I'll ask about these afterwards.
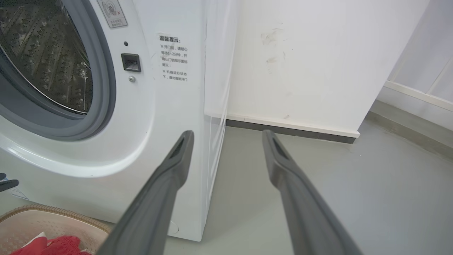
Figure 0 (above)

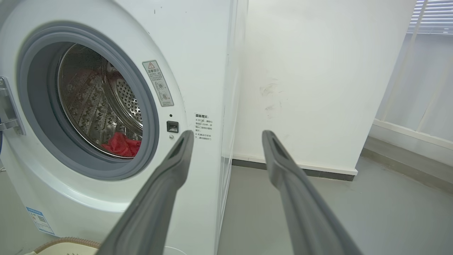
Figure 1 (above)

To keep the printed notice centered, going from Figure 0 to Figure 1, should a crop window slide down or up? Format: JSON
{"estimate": "down"}
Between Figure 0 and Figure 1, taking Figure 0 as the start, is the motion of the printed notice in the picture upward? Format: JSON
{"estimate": "no"}
